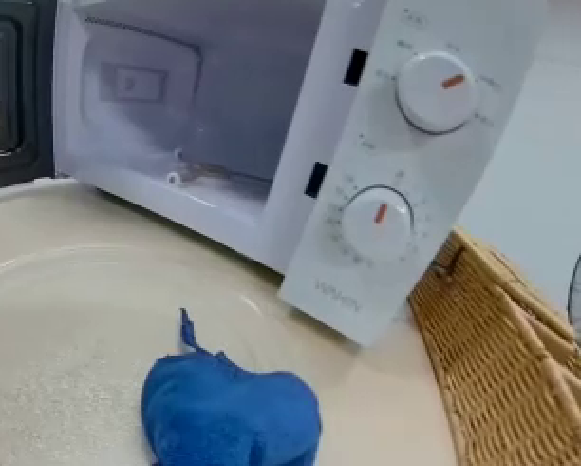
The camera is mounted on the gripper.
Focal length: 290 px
<question>Report the depth value at the plate @ x=8, y=385. Report lengths in inches.</question>
<answer>3.4 inches.</answer>
<question>Tell me the distance between the camera and point x=371, y=415. Report lengths in inches.</question>
<answer>6.6 inches.</answer>
<question>Depth estimate for point x=373, y=337, please. Report lengths in inches.</question>
<answer>7.8 inches.</answer>
